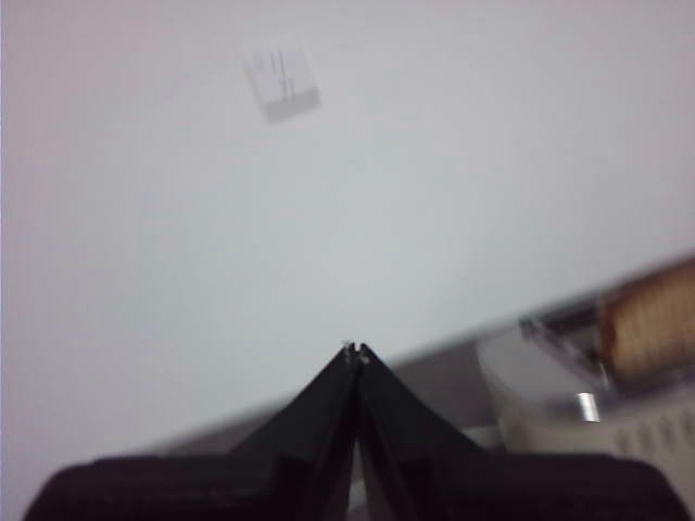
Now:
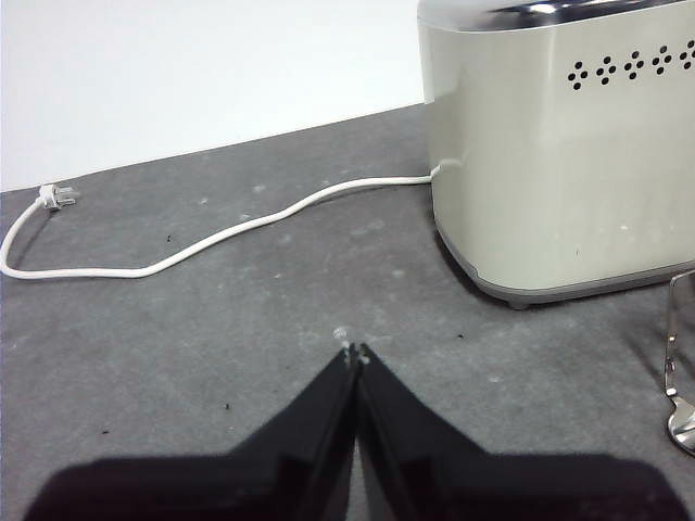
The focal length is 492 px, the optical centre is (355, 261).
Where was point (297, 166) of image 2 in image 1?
hidden
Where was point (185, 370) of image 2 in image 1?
out of view
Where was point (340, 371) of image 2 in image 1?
on the gripper
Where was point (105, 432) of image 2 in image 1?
out of view
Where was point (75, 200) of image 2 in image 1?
hidden
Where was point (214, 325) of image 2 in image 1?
out of view
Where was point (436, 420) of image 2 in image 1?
on the gripper
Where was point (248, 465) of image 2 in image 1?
on the gripper
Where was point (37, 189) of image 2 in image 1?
hidden
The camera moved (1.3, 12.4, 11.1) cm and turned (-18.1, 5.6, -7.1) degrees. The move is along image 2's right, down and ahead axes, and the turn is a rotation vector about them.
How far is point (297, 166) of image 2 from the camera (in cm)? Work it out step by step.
Match in image 1: hidden, so can't triangulate
Depth by eye ≈ 61.2 cm
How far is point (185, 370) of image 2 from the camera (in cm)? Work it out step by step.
Match in image 1: out of view, so can't triangulate
Depth by eye ≈ 32.1 cm
